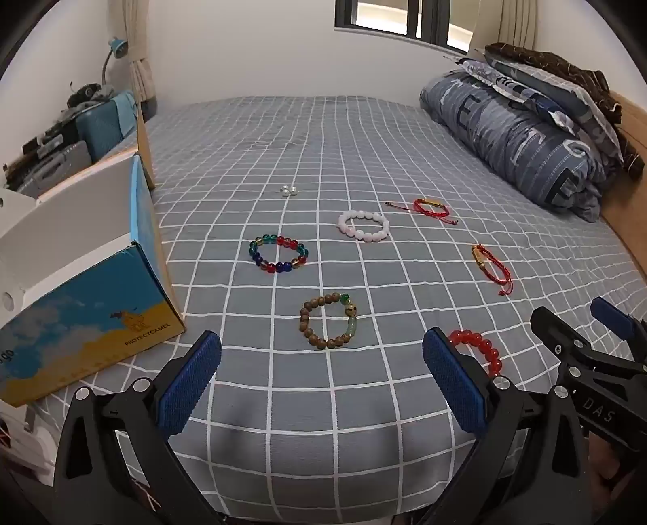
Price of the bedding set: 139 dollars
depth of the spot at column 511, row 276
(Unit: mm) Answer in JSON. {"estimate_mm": 287}
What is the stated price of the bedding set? The stated price of the bedding set is 139 dollars.
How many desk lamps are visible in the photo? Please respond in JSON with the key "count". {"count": 1}
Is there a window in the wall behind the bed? Yes, there is a window in the wall behind the bed.
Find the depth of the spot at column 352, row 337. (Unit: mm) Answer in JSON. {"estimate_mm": 220}
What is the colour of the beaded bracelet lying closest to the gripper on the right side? Red
